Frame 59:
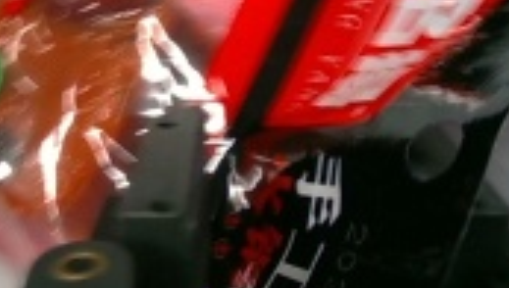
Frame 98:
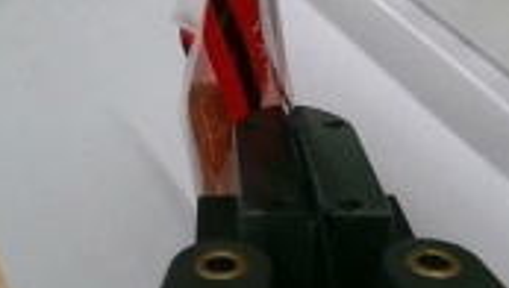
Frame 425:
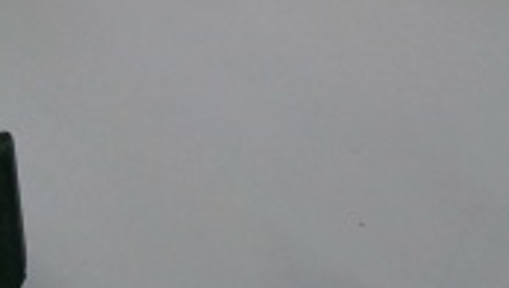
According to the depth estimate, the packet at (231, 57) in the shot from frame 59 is 9.9 cm from the camera.
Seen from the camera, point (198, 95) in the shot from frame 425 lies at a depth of 20.7 cm.
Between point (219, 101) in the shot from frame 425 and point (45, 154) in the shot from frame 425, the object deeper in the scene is point (219, 101) in the shot from frame 425.
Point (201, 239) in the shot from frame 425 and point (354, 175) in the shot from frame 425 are 6.2 cm apart.
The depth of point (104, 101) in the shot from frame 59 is 13.1 cm.
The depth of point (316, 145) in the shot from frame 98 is 9.4 cm.
